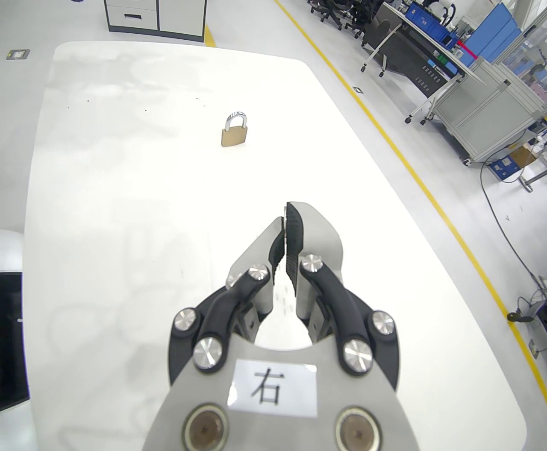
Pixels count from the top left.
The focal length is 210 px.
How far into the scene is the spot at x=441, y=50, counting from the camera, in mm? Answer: About 2011 mm
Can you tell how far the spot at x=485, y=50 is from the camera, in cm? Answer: About 315.8 cm
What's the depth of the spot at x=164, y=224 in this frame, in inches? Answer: About 10.2 in
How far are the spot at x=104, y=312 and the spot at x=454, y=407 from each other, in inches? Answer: About 17.9 in
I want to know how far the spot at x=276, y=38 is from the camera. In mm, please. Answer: About 2339 mm
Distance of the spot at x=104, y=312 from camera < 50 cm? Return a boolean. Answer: True
